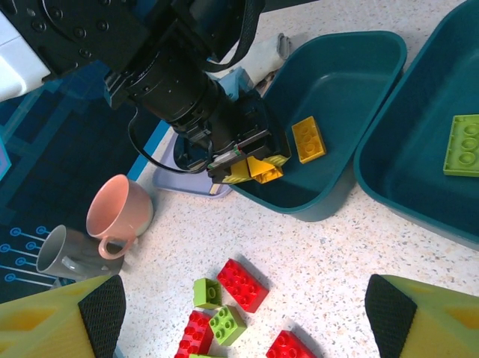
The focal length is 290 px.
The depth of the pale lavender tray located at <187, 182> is 52.7 centimetres.
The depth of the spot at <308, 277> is 32.4 centimetres.
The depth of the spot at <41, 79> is 17.8 centimetres.
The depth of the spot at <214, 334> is 33.3 centimetres.
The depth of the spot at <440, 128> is 30.9 centimetres.
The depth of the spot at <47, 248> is 50.0 centimetres.
